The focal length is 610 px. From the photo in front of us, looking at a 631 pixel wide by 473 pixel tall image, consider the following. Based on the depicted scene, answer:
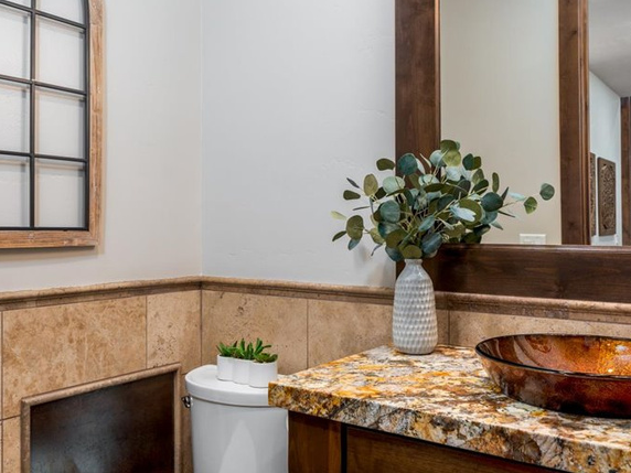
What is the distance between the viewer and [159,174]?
190 centimetres

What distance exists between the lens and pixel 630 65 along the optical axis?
131 centimetres

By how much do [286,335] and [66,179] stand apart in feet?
2.48

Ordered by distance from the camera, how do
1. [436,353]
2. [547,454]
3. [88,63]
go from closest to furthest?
[547,454], [436,353], [88,63]

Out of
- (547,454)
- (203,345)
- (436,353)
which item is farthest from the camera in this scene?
(203,345)

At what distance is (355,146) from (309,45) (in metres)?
0.34

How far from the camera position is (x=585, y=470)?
0.84 meters

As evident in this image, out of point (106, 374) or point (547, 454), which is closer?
point (547, 454)

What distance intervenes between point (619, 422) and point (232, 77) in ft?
4.85

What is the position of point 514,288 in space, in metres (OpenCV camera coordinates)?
(0.46, 0.12, 1.43)

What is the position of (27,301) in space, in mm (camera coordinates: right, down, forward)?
(-731, 164, 1565)

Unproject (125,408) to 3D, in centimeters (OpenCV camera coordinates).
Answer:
(-55, 50, 180)

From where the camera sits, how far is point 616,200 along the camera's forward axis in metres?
1.32

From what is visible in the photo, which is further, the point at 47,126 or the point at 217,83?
the point at 217,83

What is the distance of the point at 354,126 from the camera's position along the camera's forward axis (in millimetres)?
1686

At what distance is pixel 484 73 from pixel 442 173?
0.90ft

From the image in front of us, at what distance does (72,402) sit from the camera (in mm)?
1676

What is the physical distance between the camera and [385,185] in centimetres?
142

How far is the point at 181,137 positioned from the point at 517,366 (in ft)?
4.41

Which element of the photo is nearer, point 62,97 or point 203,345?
point 62,97

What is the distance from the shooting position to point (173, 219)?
1943 millimetres

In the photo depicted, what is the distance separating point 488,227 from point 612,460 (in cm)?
73

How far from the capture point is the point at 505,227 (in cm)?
146
